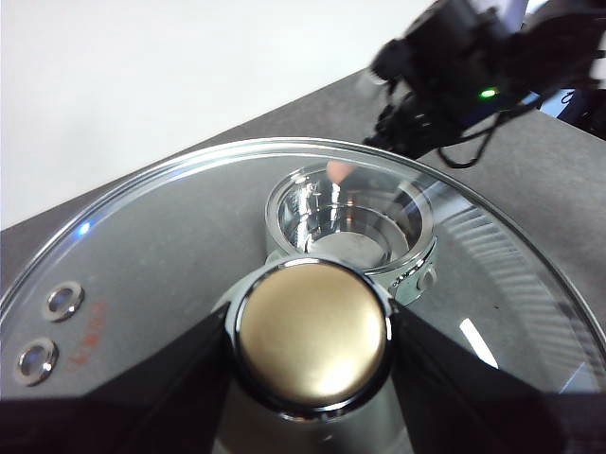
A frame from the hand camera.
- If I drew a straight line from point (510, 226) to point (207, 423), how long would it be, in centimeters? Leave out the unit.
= 20.9
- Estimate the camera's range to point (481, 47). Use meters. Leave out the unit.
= 0.348
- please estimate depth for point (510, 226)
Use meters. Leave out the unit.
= 0.249
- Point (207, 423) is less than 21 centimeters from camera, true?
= yes
